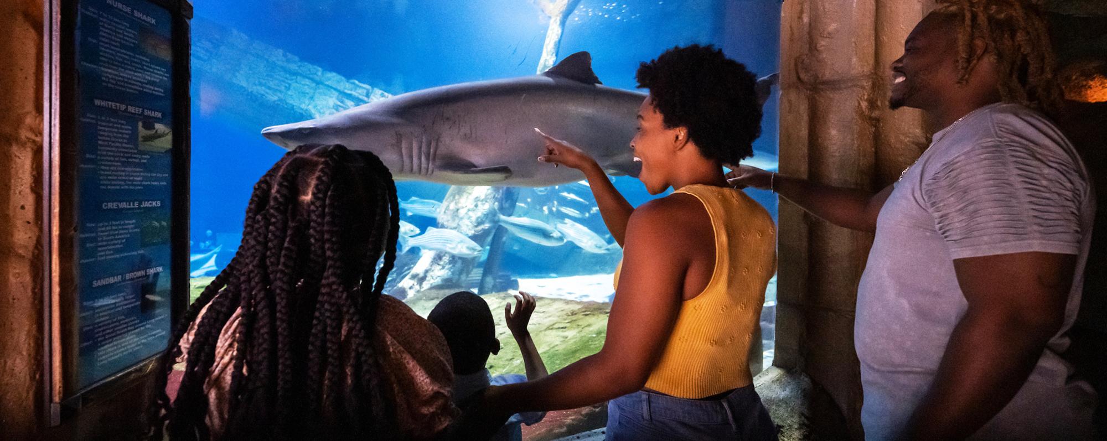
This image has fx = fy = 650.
### What is the true length of the shark at pixel (491, 128), not its size in pixels?
A. 2.17m B. 4.55m C. 1.03m D. 9.54m
A. 2.17m

### To pick up the shark at pixel (491, 128), how wide is it across?
A. 0.44m B. 0.65m
A. 0.44m

### which one is more distant the yellow ribbed tank top at pixel (720, 300) or the shark at pixel (491, 128)
A. the yellow ribbed tank top B. the shark
B. the shark

